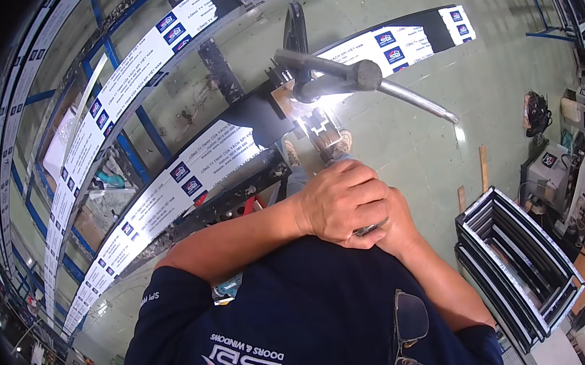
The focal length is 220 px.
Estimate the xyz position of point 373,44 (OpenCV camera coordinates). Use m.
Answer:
(0.152, -0.280, 0.357)

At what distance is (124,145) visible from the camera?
1.490 feet

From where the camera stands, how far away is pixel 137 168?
1.567 ft

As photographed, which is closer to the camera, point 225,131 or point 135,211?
point 225,131

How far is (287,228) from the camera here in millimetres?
307

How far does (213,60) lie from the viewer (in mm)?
393

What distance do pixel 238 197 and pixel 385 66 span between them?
43.9 cm

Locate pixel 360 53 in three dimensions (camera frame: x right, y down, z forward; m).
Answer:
(0.125, -0.254, 0.363)

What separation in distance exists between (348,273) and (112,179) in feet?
2.486

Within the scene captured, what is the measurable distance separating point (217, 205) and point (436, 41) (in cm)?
65.7

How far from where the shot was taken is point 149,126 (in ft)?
3.302

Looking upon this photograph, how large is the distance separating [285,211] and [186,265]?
16.7 centimetres

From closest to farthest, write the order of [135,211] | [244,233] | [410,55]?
[244,233] < [410,55] < [135,211]

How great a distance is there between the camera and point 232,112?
406 millimetres

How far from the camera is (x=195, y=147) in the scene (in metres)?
0.412

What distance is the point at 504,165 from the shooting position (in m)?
1.561

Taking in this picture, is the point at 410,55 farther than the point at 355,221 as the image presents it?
Yes

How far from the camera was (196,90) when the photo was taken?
44.57 inches

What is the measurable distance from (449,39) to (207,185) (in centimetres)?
65.7

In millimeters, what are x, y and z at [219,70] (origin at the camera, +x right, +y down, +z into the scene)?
(-156, -235, 402)

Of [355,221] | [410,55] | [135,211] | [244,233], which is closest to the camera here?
[355,221]

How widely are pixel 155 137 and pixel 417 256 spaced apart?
1259 millimetres

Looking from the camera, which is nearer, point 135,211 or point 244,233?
point 244,233
